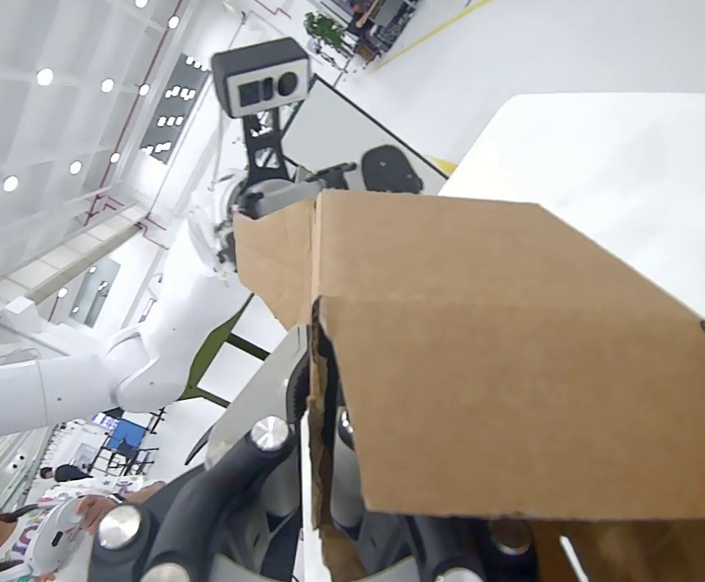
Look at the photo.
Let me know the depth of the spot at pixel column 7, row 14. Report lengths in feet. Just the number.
11.9

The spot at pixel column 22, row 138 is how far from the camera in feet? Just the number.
14.9

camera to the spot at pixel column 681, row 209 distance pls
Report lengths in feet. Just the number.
0.9

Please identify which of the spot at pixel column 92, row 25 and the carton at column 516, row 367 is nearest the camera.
carton at column 516, row 367

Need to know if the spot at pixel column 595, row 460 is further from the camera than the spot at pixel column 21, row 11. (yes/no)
No

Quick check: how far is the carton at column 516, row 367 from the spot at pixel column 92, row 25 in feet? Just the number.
21.3

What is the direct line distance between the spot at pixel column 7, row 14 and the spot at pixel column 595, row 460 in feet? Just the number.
18.8

